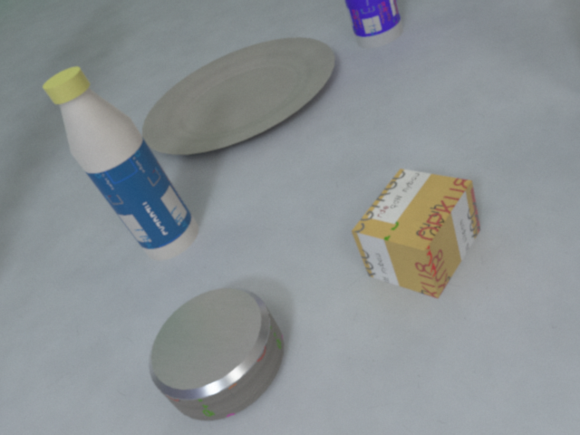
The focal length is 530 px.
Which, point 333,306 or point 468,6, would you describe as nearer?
point 333,306

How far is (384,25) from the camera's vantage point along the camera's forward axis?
0.627 m

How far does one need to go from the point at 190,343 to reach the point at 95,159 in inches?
6.47

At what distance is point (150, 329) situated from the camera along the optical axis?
1.372 ft

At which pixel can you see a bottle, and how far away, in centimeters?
(122, 167), 41.7 centimeters

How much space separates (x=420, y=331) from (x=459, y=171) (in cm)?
15.4

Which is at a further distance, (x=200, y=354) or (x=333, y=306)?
(x=333, y=306)

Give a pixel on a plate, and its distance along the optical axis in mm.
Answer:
(238,95), 669 mm

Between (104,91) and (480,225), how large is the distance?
27.03 inches

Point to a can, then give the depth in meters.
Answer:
(217,353), 0.329 meters

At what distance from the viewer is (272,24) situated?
2.723ft

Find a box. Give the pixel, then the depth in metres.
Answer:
(419, 230), 0.328 metres

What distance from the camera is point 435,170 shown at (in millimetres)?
438

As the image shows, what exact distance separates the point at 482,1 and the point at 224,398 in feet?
1.822

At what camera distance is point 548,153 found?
1.334 feet

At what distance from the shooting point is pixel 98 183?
0.427m

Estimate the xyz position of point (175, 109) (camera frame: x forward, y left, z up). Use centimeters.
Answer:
(69.3, 14.8, 14.0)

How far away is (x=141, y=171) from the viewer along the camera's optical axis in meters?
0.429

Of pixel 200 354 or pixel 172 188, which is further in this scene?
pixel 172 188

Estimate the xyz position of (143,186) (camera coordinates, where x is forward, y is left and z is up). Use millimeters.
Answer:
(433, 118, 25)

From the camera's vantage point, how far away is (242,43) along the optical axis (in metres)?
0.811
